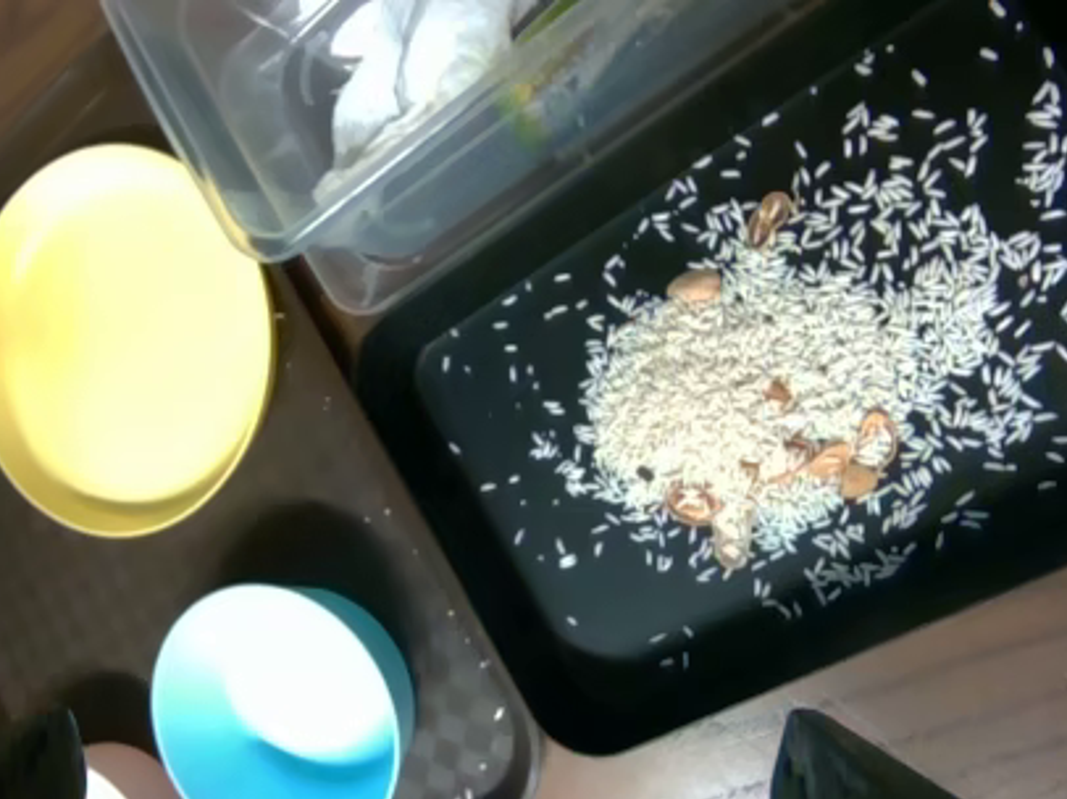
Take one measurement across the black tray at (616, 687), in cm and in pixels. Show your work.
Real size ≈ 20.6 cm
Opposite edges: (727, 72), (951, 611)
Apparent size = sqrt((951 - 727)^2 + (611 - 72)^2) = 584 px
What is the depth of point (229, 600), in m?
0.37
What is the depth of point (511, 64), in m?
0.25
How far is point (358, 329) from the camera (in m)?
0.38
